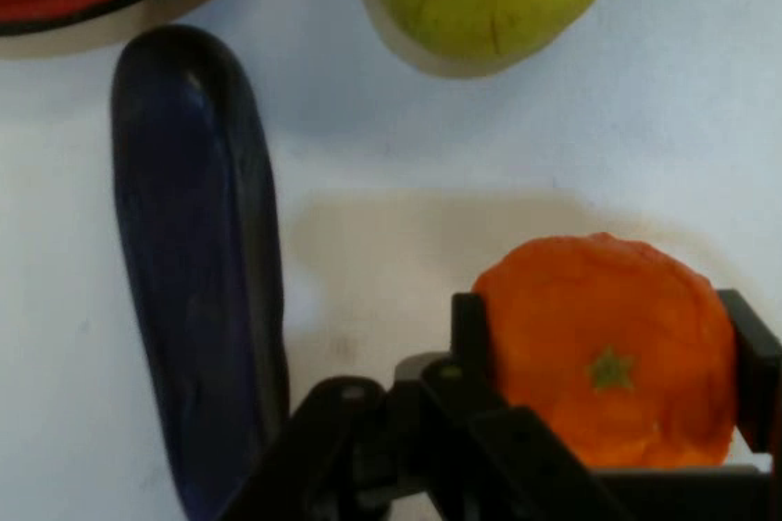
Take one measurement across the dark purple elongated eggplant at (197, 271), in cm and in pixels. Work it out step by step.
Real size ≈ 4.5 cm
Endpoints: (129, 281), (279, 260)
Apparent size = √((279 − 129)² + (281 − 260)²) = 151 px
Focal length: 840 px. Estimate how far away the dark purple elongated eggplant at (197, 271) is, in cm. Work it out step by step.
Depth = focal length × real size ÷ apparent size = 840 × 4.5 ÷ 151 = 25.0 cm
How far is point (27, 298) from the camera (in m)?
0.289
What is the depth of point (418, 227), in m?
0.274
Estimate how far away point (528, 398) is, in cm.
15.0
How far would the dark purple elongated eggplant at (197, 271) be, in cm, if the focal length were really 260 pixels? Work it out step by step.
Depth = focal length × real size ÷ apparent size = 260 × 4.5 ÷ 151 = 7.7 cm
